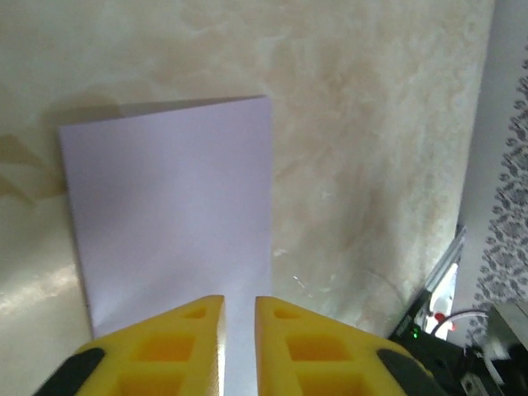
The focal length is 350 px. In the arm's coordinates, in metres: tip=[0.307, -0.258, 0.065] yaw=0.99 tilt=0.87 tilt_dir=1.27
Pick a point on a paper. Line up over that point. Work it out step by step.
Paper: at (170, 186)
Where the gripper would land: (134, 256)
Error right in the image: about 0.016 m
Error up in the image: about 0.023 m
Image right, in the arm's axes = (cos(yaw), sin(yaw)) = (cos(0.99), sin(0.99)) = (0.549, 0.836)
Image up, in the arm's axes = (-sin(yaw), cos(yaw)) = (-0.836, 0.549)
Move = error right * image right + error up * image up = 0.016 * (0.549, 0.836) + 0.023 * (-0.836, 0.549) = (-0.010, 0.026) m
New position = tip + move = (0.307, -0.258) + (-0.010, 0.026) = (0.297, -0.232) m
Length of the move = sqrt((-0.010)^2 + 0.026^2) = 0.028 m
Already lined up (within 0.02 m)? 0.028 >= 0.02, so no
